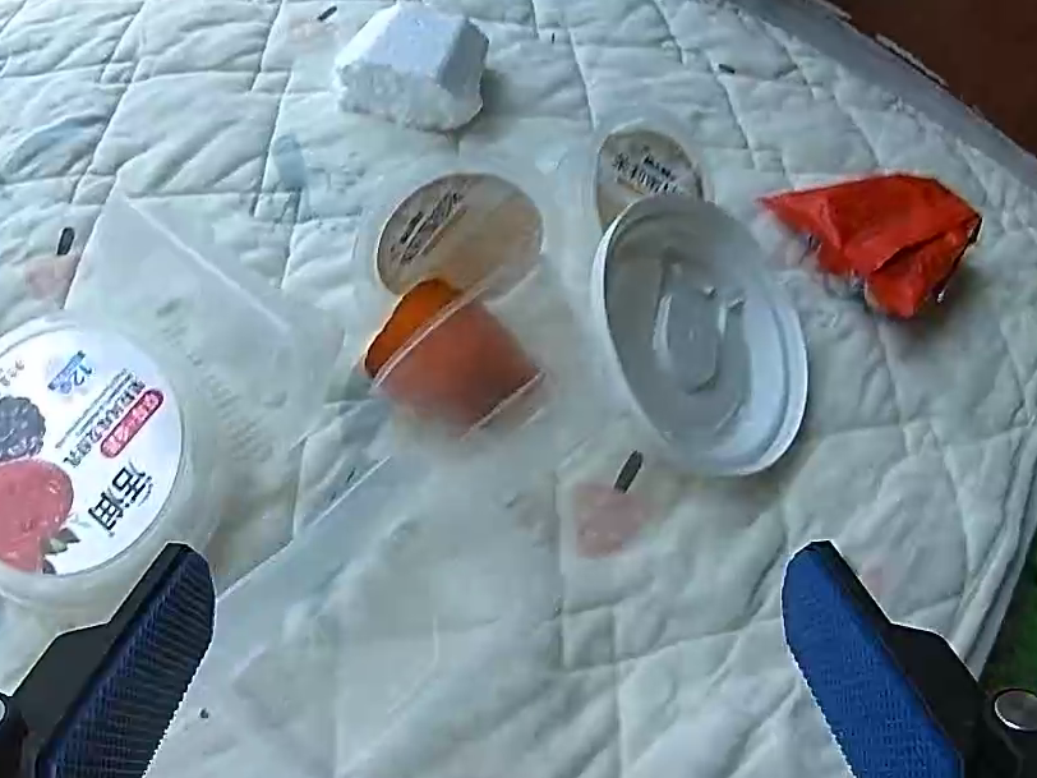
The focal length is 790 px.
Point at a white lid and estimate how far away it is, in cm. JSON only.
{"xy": [703, 332], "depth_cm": 26.1}
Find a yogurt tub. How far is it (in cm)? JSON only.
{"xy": [72, 449], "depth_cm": 19.5}
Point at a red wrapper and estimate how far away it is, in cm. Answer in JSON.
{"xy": [894, 235], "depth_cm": 29.5}
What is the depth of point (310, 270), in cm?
27.2
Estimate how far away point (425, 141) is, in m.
0.317
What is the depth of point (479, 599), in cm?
21.4
